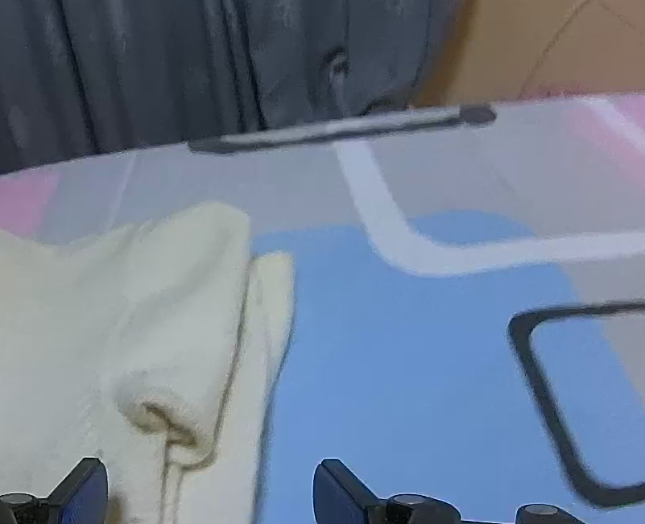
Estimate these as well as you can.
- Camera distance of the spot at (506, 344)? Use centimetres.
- roughly 25.4 cm
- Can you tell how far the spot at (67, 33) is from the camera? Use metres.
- roughly 1.114 m
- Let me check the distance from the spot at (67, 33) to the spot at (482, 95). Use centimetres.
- roughly 90.5 cm
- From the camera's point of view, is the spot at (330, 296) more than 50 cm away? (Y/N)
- N
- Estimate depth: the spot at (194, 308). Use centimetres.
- roughly 22.9 cm
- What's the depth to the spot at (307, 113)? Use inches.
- roughly 47.9 in
